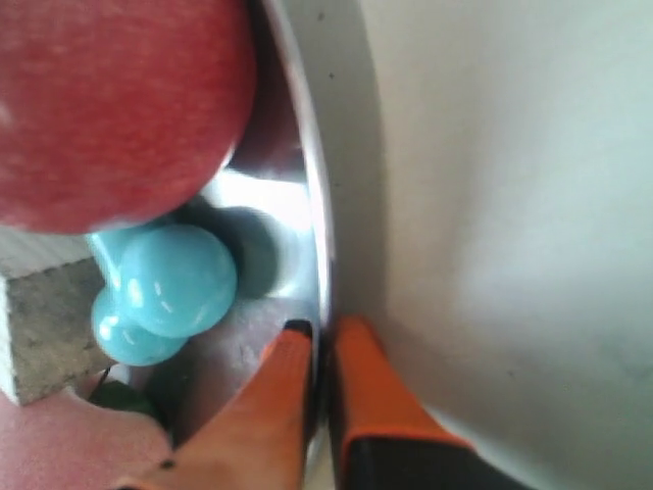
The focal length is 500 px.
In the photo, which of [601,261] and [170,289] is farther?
[170,289]

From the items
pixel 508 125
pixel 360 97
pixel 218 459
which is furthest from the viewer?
pixel 360 97

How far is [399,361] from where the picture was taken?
111 millimetres

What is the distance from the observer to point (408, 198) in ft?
0.350

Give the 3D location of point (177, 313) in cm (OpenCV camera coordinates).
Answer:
(-3.6, 2.2, 12.1)

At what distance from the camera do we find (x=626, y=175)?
7.8 centimetres

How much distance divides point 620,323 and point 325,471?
0.081 meters

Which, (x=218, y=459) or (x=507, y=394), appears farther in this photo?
(x=507, y=394)

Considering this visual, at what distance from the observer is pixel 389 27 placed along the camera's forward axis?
10.8 centimetres

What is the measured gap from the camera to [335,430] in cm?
9.5

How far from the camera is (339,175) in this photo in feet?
0.396

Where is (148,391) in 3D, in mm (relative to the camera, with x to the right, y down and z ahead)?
(-62, 59, 179)

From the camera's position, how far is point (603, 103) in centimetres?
7.9

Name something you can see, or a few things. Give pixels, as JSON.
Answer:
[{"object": "red ball", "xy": [111, 101]}]

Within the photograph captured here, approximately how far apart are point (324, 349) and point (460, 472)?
48 millimetres

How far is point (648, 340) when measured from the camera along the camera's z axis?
7.7 centimetres

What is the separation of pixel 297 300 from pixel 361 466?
64mm
